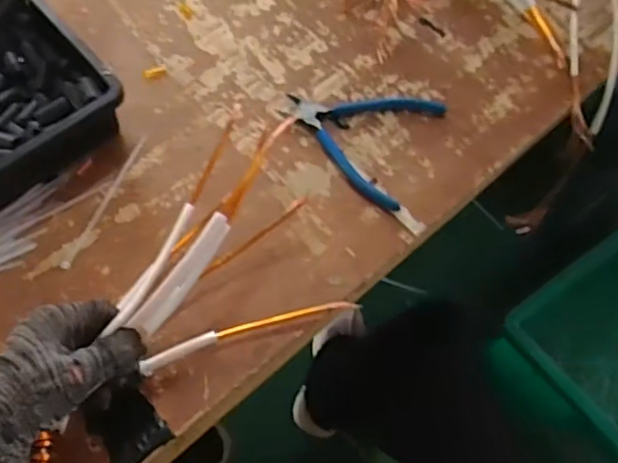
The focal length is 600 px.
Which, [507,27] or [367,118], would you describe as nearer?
[367,118]

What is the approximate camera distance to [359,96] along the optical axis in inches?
23.18

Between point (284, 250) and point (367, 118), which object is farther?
point (367, 118)

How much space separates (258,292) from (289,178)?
0.386 feet

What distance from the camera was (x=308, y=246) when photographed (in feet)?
1.699

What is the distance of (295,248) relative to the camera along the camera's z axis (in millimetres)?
518

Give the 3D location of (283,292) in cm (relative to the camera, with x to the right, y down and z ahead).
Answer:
(-2.2, 4.9, 48.5)

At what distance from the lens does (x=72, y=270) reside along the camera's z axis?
0.497 m

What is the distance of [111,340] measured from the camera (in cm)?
39.1

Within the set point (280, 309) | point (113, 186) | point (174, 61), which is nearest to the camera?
point (280, 309)

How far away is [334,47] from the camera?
61.2 centimetres

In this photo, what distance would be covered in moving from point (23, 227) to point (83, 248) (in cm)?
6.0

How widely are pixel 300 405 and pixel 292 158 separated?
679 millimetres

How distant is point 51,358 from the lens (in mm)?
359

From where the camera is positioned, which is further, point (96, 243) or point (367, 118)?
point (367, 118)

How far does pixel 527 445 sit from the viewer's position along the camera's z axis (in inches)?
42.38

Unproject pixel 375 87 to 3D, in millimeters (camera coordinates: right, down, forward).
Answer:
(63, -141, 593)

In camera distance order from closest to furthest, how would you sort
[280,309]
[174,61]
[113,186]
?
[280,309], [113,186], [174,61]

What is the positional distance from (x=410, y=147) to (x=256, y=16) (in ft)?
0.731

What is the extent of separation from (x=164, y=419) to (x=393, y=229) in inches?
9.59

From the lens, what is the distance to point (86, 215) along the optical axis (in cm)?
52.1

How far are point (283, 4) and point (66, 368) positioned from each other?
0.450 metres

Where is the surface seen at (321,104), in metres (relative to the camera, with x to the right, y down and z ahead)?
(0.011, -0.121, 0.570)
